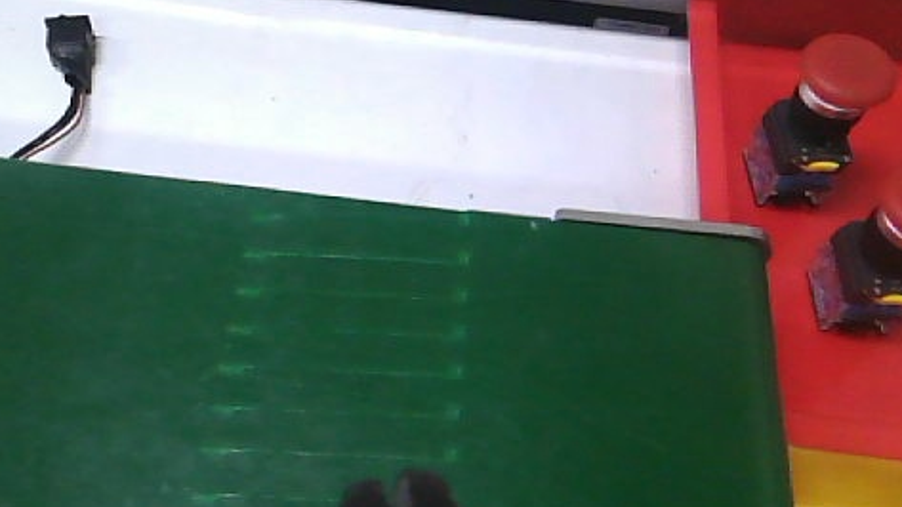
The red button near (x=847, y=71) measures 1.4 inches across.
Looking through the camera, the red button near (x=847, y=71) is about 14.6 inches away.
